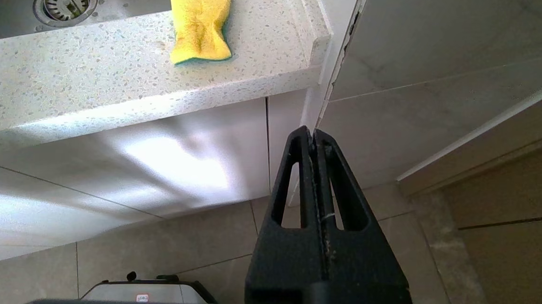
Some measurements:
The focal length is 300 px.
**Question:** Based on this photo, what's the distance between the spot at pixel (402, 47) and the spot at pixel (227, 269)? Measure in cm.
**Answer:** 96.1 cm

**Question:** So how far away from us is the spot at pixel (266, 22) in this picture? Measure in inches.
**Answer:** 12.3 in

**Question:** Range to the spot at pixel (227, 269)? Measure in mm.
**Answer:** 1045 mm

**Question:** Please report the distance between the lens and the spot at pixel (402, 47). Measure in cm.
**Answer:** 27.1 cm

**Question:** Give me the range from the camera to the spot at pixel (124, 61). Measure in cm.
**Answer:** 29.6 cm

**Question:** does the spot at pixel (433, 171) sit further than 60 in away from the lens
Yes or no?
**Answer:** no

